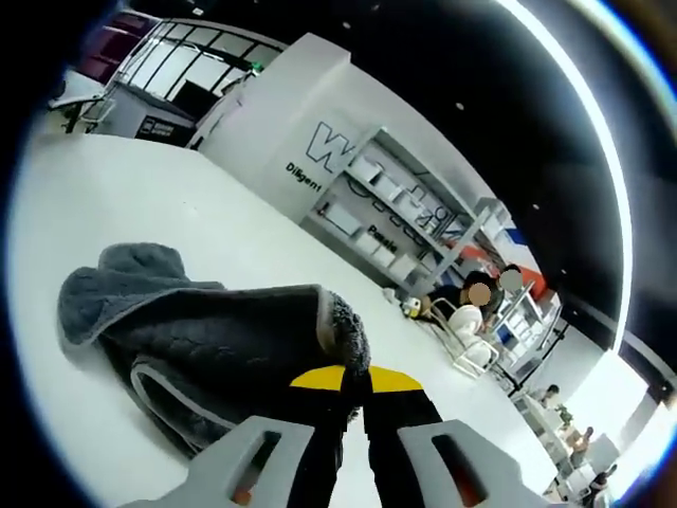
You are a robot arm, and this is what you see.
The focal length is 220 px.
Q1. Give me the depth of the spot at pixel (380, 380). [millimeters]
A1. about 90mm

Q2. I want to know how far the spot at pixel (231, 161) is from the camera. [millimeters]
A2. about 2257mm

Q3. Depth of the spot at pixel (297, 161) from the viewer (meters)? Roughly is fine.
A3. about 2.47m

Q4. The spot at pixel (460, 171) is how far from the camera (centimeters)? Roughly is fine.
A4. about 269cm

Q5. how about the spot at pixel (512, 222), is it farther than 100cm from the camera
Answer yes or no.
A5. yes

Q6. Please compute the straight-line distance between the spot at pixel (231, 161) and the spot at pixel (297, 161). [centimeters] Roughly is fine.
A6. about 85cm

